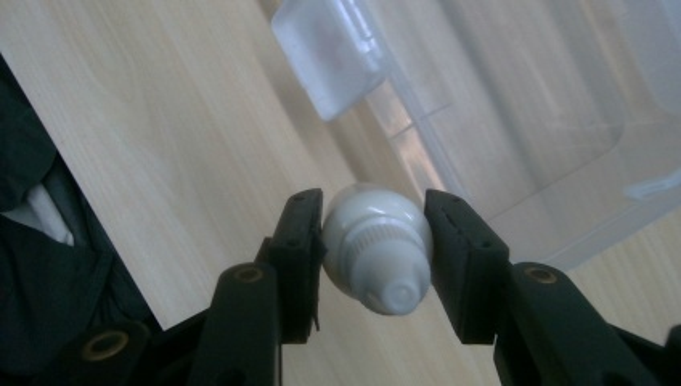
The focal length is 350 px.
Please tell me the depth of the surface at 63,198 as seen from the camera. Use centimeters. 33.9 centimeters.
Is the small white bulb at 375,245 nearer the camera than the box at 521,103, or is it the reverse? The small white bulb.
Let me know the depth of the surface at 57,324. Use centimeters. 34.8 centimeters.
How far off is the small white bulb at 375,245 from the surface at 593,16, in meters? 0.307 meters.
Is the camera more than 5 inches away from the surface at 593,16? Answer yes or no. Yes.
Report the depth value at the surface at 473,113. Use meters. 0.268 meters.
